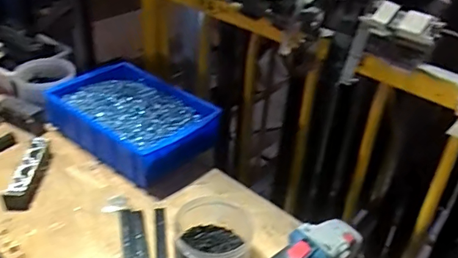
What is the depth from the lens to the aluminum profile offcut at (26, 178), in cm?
82.5
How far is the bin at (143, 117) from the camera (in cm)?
93.8
